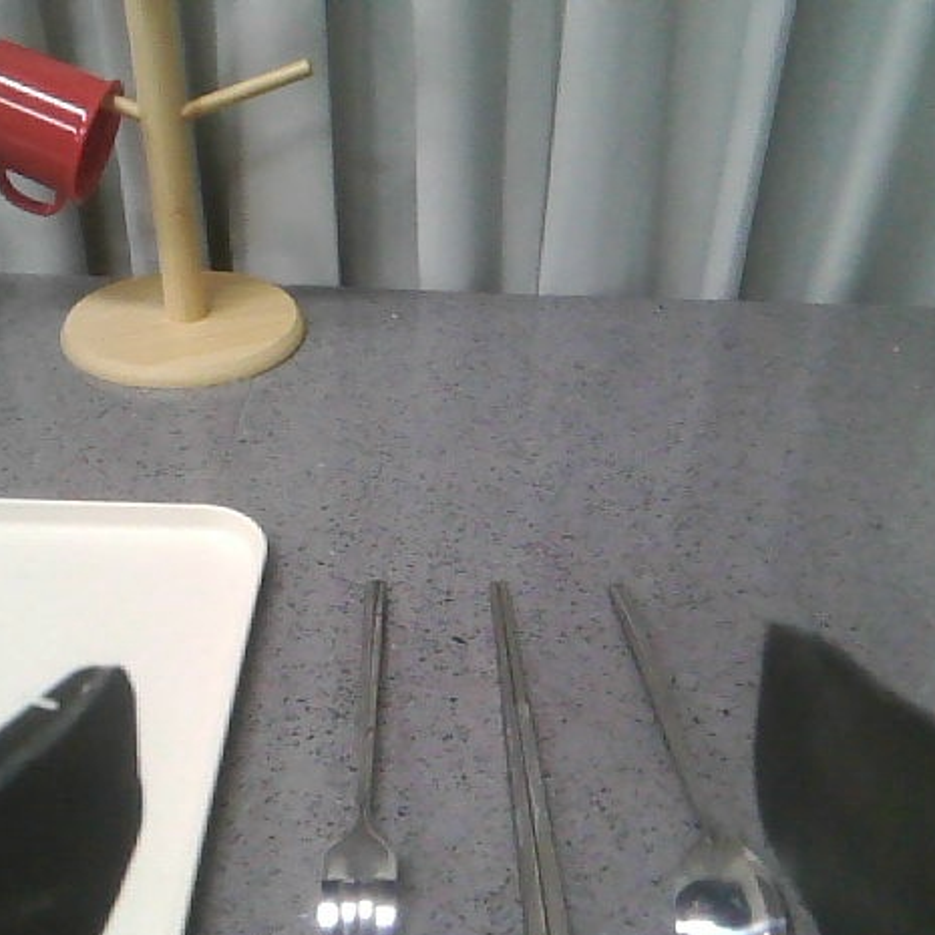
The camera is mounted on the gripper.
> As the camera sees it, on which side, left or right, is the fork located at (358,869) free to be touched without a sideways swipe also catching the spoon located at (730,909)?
left
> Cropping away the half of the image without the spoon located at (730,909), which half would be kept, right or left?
right
